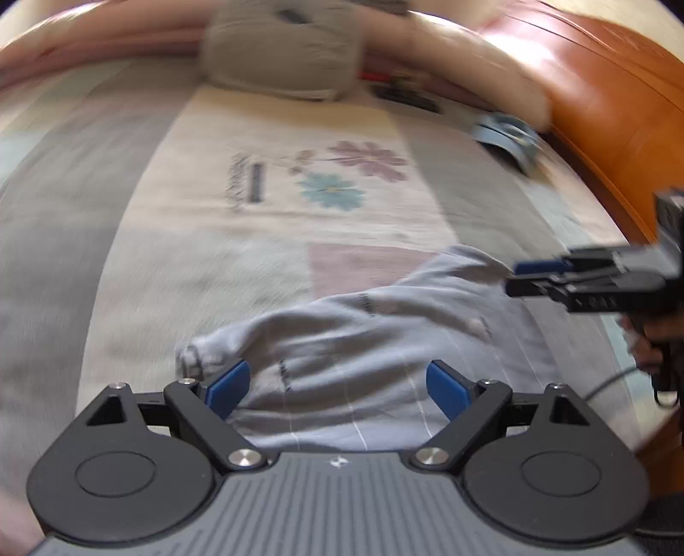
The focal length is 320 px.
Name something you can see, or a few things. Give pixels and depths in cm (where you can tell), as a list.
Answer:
- wooden headboard (606,94)
- pale grey garment (384,342): 21.2 cm

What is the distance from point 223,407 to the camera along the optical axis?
10.9 cm

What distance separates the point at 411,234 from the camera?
12.82 inches

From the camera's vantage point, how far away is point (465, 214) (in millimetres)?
382

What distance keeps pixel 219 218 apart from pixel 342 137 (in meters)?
0.249

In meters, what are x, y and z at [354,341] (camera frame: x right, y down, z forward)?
(0.010, 0.034, 0.205)

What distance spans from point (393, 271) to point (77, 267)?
280 millimetres

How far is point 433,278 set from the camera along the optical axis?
27.1 centimetres

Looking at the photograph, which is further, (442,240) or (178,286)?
(442,240)

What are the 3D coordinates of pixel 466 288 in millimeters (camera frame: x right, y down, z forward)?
(115, 0, 271)

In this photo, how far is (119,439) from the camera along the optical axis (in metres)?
0.053

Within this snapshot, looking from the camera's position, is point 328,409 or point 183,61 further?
point 183,61

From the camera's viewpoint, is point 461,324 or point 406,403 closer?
point 406,403

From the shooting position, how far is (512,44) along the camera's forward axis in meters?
0.990

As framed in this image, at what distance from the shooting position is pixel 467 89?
28.80 inches

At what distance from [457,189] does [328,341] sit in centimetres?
33.0

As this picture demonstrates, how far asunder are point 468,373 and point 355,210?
0.654 ft

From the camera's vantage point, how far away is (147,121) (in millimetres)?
345
